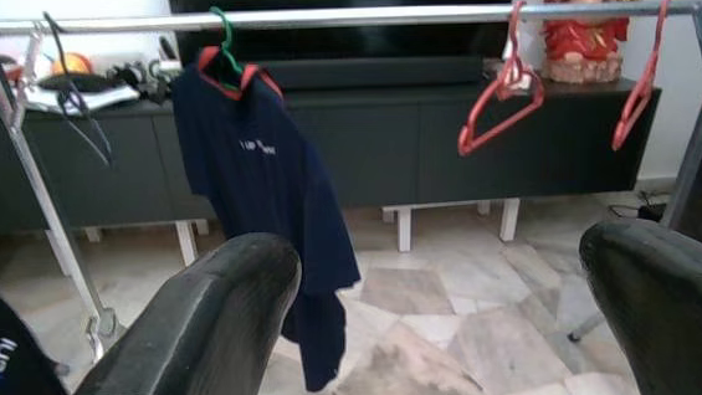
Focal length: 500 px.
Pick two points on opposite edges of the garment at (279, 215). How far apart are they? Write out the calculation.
Real size ≈ 52.8 cm
Opposite edges: (192, 65), (345, 327)
Apparent size = √((345 - 192)² + (327 - 65)²) = 303 px
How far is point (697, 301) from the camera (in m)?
0.069
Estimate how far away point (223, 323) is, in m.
0.068
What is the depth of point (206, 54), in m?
0.715
